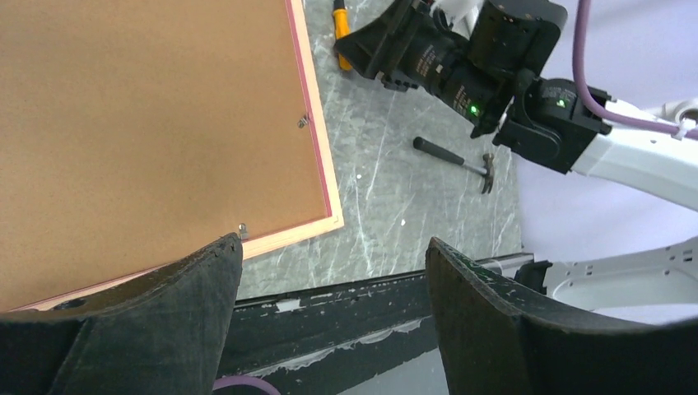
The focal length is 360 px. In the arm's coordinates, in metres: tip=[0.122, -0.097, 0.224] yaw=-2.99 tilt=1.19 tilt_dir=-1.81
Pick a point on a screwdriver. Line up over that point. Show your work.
Screwdriver: at (342, 30)
Going straight down, the gripper lands at: (172, 244)
Offset right in the picture ≈ 0.177 m
Offset up in the picture ≈ 0.271 m
Picture right, in the arm's axes = (cos(yaw), sin(yaw)) = (cos(-2.99), sin(-2.99)) = (-0.989, -0.151)
Picture up, in the arm's axes = (-sin(yaw), cos(yaw)) = (0.151, -0.989)
Move = offset right × picture right + offset up × picture up = 0.177 × (-0.989, -0.151) + 0.271 × (0.151, -0.989) = (-0.134, -0.295) m
Goal = tip + move = (0.122, -0.097) + (-0.134, -0.295) = (-0.012, -0.392) m
Distance to move = √((-0.134)² + (-0.295)²) = 0.324 m
Lined up to begin with (within 0.02 m)? 0.324 ≥ 0.02, so no
